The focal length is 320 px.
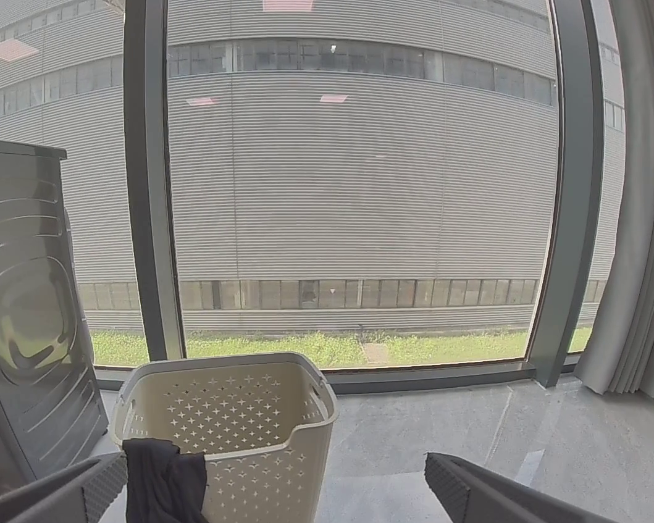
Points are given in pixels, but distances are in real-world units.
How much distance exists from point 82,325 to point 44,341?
0.17 m

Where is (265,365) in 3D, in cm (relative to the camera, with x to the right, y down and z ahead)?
(-13.1, 23.0, 67.4)

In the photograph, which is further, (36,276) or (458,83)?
(458,83)

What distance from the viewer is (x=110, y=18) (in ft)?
2.55

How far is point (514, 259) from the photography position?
3.898ft

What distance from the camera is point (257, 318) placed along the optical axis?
1.06 m

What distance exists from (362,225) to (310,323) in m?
0.37

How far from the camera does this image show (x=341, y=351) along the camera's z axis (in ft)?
3.76

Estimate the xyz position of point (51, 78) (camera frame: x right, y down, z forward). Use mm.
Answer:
(-906, -672, 778)

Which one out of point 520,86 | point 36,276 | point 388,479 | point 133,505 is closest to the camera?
point 133,505

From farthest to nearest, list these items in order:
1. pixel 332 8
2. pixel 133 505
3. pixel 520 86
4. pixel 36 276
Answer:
pixel 520 86 > pixel 332 8 > pixel 36 276 > pixel 133 505

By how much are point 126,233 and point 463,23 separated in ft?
4.41

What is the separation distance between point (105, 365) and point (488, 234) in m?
1.52

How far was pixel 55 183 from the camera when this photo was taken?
23.64 inches

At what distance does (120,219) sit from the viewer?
0.92 metres

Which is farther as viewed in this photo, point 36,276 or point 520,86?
point 520,86

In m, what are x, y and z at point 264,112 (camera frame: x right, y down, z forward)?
(-0.177, -0.454, 0.920)

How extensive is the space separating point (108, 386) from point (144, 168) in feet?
2.63

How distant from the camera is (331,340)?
44.40 inches

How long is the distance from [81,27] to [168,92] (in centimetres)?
45.0

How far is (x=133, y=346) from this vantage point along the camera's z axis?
1005mm

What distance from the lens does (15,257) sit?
46.0cm

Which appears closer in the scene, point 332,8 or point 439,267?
point 332,8
